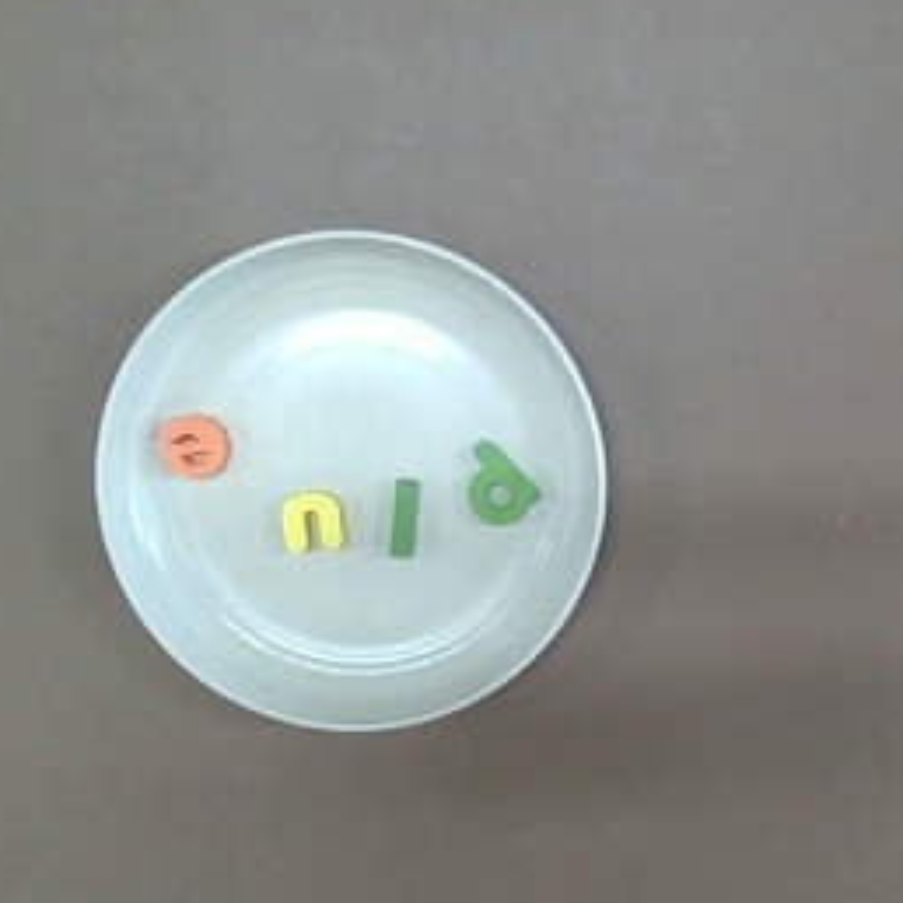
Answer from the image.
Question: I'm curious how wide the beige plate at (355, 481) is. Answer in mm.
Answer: 199 mm.

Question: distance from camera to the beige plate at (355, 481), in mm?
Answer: 549 mm.

